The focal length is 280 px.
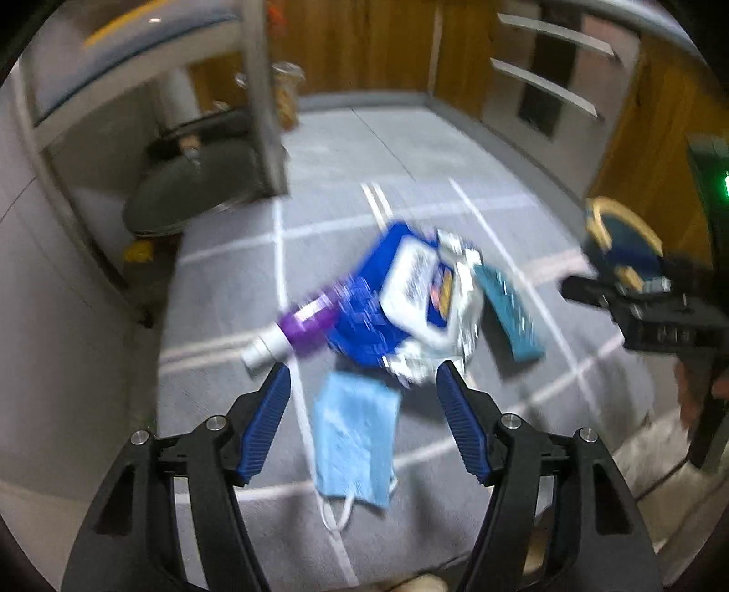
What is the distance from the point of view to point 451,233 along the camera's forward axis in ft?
1.02

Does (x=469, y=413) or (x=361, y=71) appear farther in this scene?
(x=361, y=71)

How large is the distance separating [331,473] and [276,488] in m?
0.05

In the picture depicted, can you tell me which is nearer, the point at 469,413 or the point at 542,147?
the point at 469,413

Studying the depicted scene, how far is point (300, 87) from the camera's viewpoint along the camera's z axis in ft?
3.48

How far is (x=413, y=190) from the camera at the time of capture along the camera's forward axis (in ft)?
1.18

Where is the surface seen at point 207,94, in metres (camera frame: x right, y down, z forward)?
(-0.741, -0.986, 0.934)

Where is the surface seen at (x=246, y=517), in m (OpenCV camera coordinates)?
(-0.080, 0.153, 0.139)

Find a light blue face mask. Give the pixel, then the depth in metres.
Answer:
[356,446], 0.154 metres

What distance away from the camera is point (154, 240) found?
1.037 feet

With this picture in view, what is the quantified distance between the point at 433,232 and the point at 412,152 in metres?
0.82

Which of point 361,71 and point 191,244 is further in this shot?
point 361,71

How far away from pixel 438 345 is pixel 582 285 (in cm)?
10.7

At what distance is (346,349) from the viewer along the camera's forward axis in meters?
0.18

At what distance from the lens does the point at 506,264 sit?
0.28 metres

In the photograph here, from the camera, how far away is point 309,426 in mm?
184

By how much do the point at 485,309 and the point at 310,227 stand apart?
0.20 m

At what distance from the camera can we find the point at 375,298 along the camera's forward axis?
198 mm

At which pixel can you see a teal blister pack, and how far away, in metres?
(510, 313), 0.209 metres
